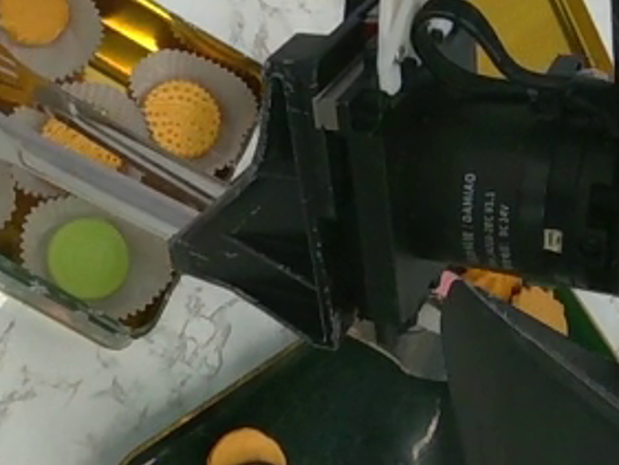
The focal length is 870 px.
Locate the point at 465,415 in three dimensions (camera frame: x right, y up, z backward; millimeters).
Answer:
(24, -29, -142)

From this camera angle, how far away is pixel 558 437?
0.106 m

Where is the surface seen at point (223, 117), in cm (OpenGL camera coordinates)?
(-5.1, 6.7, -50.0)

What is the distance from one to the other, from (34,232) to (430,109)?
0.257m

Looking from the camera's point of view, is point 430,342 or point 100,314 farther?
point 100,314

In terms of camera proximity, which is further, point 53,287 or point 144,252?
point 144,252

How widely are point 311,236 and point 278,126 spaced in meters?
0.034

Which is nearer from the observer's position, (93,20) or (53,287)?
(53,287)

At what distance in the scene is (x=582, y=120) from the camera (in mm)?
230

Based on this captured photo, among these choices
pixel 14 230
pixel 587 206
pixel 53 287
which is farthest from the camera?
pixel 14 230

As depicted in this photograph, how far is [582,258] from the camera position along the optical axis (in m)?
0.233

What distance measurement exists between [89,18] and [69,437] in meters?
0.228

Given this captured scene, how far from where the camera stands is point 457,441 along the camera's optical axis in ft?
1.699

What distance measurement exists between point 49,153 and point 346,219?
0.507 feet

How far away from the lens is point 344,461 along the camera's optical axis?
0.487 m

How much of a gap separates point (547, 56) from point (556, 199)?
1.452ft

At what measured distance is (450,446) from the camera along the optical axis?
51.5 cm

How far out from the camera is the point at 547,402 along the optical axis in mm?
109

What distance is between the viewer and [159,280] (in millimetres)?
446

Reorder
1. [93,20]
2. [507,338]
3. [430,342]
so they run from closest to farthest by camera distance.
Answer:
[507,338] → [430,342] → [93,20]

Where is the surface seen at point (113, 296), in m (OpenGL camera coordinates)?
(-0.103, -0.034, -0.446)

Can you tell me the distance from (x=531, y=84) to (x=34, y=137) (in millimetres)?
207

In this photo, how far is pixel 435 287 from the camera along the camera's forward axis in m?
0.285
